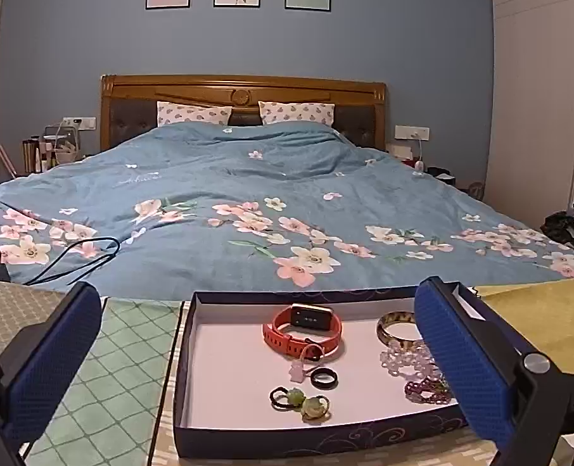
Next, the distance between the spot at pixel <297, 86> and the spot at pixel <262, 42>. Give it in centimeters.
The distance is about 36.1 cm.
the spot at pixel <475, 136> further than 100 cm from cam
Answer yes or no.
yes
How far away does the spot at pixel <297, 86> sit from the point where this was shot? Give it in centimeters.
223.2 cm, roughly.
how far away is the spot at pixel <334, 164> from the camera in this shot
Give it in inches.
Around 71.6 in.
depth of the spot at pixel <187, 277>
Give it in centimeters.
59.0 cm or so.
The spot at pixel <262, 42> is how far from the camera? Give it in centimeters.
Its depth is about 220.3 cm.
